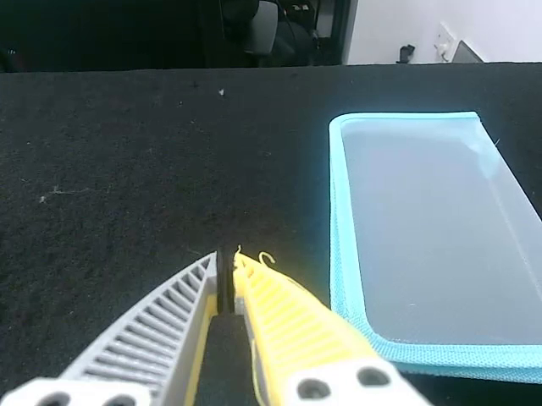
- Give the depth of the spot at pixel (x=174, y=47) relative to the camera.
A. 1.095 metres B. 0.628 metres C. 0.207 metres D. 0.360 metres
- B
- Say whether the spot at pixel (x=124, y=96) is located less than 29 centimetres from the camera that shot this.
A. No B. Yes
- A
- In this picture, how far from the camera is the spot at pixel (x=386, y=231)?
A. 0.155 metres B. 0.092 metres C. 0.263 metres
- C
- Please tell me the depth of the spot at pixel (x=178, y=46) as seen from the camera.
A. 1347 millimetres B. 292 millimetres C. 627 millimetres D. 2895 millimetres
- C
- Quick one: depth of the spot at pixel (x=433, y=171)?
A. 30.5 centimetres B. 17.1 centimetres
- A
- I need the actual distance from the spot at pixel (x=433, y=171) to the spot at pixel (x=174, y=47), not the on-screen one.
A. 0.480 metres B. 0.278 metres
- A
